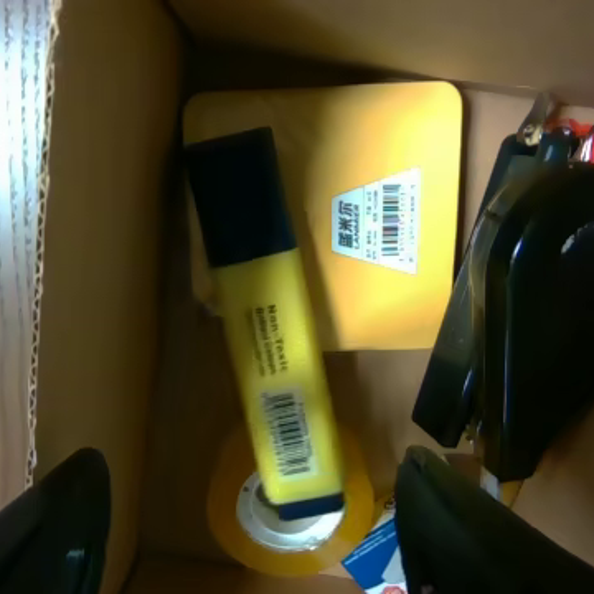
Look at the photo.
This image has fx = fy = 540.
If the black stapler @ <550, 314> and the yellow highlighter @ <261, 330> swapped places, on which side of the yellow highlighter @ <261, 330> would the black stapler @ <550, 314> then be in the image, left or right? Left.
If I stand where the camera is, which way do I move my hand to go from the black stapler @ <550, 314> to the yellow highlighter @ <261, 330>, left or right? Left.
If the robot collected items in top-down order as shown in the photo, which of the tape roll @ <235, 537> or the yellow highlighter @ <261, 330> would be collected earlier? The yellow highlighter.
